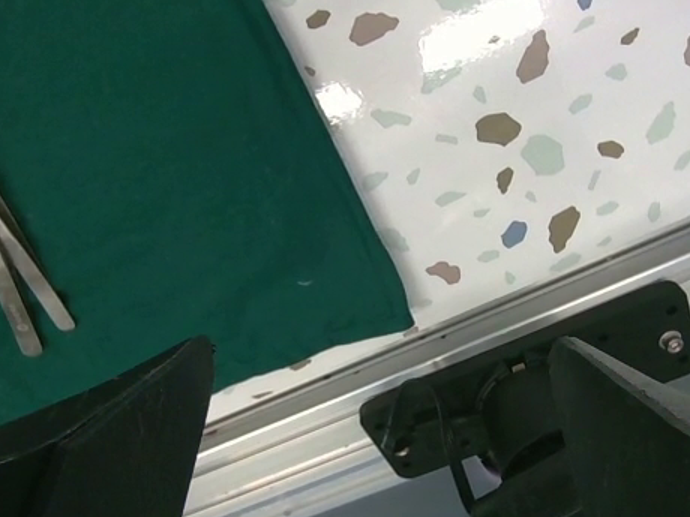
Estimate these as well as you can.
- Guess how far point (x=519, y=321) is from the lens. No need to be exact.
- 33 centimeters
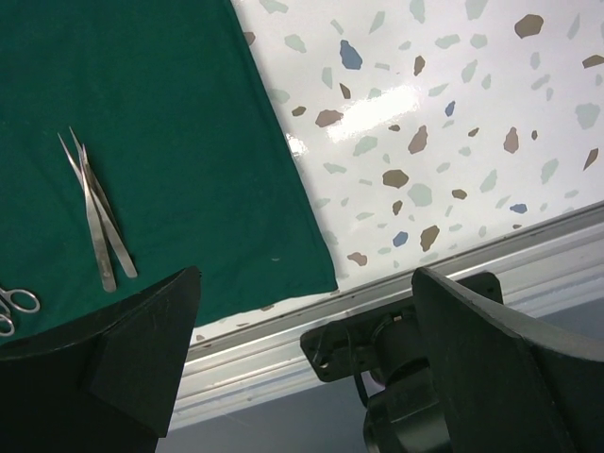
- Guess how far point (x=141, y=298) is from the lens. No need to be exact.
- 11 centimeters
